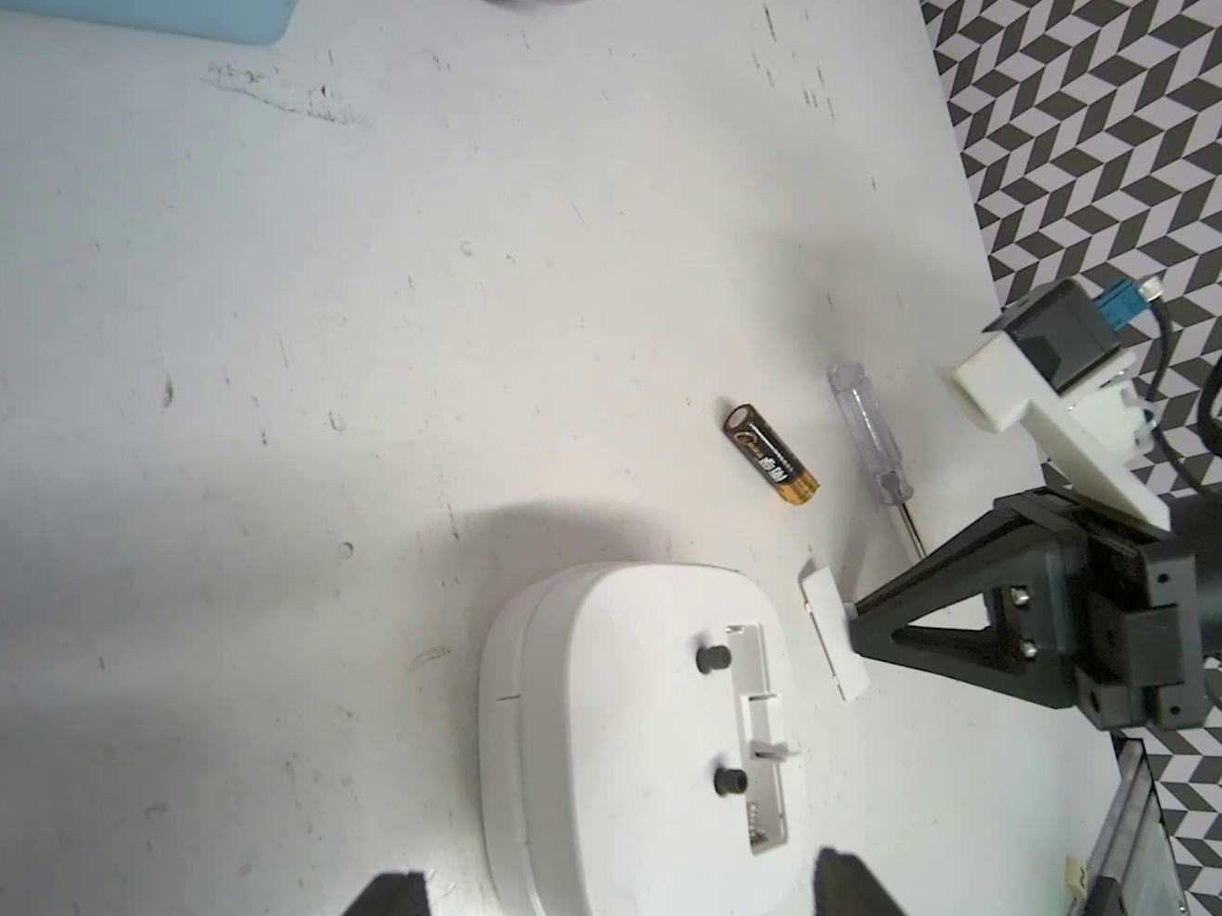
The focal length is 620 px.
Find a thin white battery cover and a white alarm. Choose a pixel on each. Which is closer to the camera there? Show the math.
Thin white battery cover: pixel (832, 637), depth: about 28.4 cm
White alarm: pixel (641, 766), depth: about 15.2 cm
Compare the depths: 15.2 < 28.4
Closer to the camera: white alarm
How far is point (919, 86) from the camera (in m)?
0.53
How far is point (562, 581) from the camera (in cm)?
16.4
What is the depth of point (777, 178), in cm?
33.5
